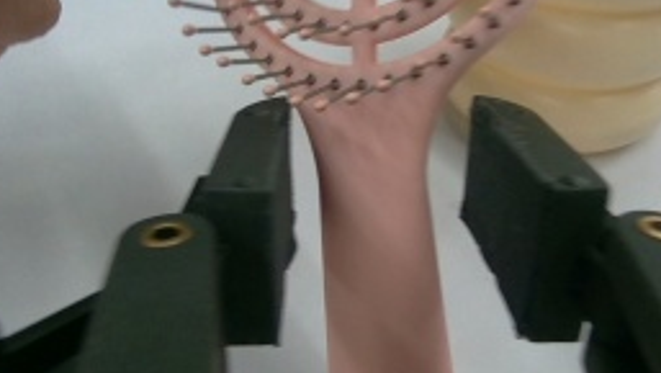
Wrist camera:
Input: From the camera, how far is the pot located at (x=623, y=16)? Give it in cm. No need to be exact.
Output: Close to 19 centimeters.
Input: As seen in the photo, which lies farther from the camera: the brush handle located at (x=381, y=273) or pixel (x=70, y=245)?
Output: Looks like pixel (x=70, y=245).
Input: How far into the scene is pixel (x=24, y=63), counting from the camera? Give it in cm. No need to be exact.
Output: Close to 30 centimeters.
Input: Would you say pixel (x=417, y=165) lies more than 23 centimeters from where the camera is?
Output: no
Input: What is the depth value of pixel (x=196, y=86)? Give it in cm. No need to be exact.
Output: 28 centimeters from the camera.
